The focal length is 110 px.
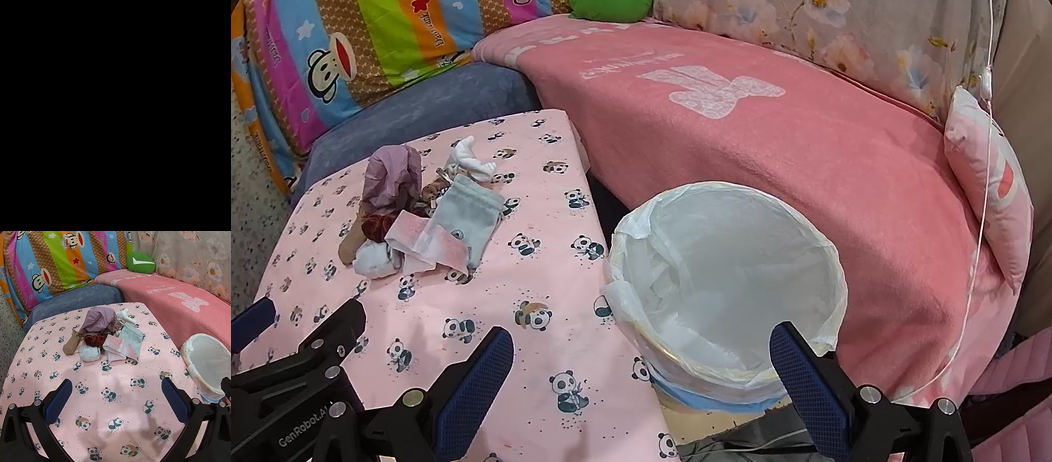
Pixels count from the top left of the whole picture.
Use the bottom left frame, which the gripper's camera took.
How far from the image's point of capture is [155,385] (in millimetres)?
236

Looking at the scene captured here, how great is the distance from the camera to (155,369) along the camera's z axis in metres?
0.266

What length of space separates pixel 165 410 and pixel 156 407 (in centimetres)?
2.2

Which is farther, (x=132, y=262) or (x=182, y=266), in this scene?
(x=132, y=262)

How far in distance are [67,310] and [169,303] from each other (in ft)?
1.953

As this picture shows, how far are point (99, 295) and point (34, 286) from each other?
0.591 meters

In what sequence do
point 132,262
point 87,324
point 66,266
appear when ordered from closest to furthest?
point 87,324
point 66,266
point 132,262

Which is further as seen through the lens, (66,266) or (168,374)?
(66,266)

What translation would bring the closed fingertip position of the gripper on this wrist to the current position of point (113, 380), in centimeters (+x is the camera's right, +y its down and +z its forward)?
(-0.6, 4.7, 12.6)

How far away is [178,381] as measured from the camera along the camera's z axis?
0.764 ft

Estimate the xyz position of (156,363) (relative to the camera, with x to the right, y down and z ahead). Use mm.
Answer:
(109, 46, 277)

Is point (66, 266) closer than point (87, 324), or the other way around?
point (87, 324)

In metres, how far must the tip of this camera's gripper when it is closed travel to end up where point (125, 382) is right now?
0.132

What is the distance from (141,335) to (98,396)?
21.4 cm

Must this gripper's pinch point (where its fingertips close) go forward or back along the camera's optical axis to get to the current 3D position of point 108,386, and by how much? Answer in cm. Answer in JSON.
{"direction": "forward", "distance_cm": 11.7}

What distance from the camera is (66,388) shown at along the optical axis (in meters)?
0.095

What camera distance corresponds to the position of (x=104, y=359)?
30.4 cm

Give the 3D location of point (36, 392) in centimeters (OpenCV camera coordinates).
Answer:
(-22.7, 13.1, 23.5)

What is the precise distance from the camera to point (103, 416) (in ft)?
0.644

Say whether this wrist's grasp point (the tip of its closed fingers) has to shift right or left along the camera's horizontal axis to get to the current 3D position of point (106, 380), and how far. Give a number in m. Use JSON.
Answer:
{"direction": "left", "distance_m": 0.025}

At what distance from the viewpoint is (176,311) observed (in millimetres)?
450

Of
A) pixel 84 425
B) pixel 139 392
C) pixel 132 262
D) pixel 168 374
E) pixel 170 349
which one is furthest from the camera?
pixel 132 262

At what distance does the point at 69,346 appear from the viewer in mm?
316

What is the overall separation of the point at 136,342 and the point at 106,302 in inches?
22.42

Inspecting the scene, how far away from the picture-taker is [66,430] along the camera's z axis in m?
0.171

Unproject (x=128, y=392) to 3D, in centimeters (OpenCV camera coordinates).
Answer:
(2.9, 10.5, 23.3)

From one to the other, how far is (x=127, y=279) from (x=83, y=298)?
0.392 meters
